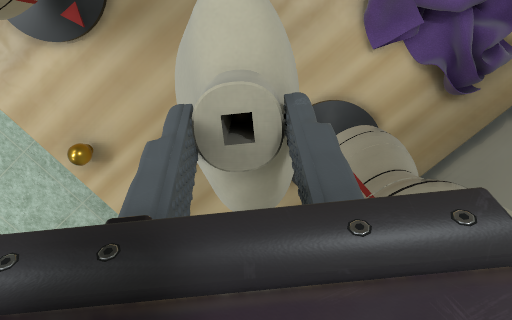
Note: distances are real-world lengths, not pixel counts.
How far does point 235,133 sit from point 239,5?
0.062 meters

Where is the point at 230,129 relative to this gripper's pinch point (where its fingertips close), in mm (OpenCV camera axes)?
(-6, 4, 17)

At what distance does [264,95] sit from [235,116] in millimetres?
72

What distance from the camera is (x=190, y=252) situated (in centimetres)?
7.0

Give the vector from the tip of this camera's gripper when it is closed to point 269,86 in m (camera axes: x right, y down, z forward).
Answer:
(0.013, -0.014, -0.004)

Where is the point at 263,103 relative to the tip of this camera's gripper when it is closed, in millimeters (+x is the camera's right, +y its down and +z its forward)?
(10, -4, -18)

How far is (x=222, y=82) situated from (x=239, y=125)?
42 millimetres

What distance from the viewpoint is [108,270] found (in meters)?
0.068

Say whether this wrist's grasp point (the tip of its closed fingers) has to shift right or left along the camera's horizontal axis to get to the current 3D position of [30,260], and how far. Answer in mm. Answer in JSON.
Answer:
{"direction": "left", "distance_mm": 38}

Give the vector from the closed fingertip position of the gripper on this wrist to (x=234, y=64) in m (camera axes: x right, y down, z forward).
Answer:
(-0.003, -0.025, 0.002)

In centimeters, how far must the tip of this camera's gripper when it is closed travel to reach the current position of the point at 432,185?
14.2

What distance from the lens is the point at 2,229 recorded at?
55.14 inches

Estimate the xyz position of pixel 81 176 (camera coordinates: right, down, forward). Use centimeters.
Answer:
(-25.6, 2.4, 52.7)

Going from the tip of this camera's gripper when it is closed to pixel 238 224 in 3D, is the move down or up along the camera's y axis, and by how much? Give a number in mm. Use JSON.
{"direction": "down", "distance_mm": 32}

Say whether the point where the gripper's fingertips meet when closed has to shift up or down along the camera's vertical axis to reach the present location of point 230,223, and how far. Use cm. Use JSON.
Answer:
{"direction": "down", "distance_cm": 3.2}

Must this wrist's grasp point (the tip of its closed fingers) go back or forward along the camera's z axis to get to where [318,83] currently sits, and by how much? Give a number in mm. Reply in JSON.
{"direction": "forward", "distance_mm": 333}

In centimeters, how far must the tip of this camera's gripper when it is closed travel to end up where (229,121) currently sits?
2.6

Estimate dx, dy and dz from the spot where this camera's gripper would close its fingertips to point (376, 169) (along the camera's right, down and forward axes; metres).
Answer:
(0.115, 0.027, 0.160)

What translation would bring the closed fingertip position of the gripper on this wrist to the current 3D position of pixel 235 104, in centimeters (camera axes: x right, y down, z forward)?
(-0.1, -0.3, -1.8)

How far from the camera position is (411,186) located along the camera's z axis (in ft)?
0.769
